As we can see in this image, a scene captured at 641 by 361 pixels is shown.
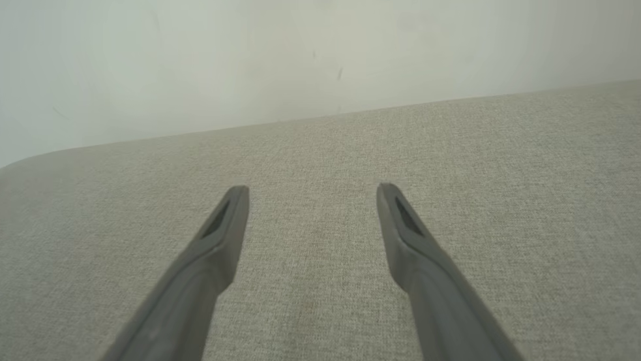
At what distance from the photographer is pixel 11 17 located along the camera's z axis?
54.7cm

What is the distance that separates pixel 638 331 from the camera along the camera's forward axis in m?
0.115

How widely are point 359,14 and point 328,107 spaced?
0.465ft

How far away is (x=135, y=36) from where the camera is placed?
1.706ft

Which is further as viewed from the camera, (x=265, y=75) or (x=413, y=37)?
(x=265, y=75)

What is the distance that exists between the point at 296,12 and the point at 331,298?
0.420m

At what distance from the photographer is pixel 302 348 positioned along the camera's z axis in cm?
14.1

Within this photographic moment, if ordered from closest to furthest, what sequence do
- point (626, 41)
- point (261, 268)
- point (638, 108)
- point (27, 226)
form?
point (261, 268) < point (638, 108) < point (27, 226) < point (626, 41)

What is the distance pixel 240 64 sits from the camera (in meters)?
0.510

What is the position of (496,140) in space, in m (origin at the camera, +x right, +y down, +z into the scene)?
(0.132, -0.031, 0.237)

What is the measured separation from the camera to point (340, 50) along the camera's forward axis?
18.42 inches

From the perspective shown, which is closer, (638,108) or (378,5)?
(638,108)

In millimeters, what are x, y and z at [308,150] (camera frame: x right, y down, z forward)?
(-10, -27, 287)

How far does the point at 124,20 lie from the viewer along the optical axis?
509 millimetres

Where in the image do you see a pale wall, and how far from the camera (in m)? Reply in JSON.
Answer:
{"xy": [324, 24], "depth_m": 0.452}

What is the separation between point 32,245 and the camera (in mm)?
255

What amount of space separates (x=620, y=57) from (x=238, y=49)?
20.73 inches

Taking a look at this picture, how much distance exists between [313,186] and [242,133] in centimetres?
16.9
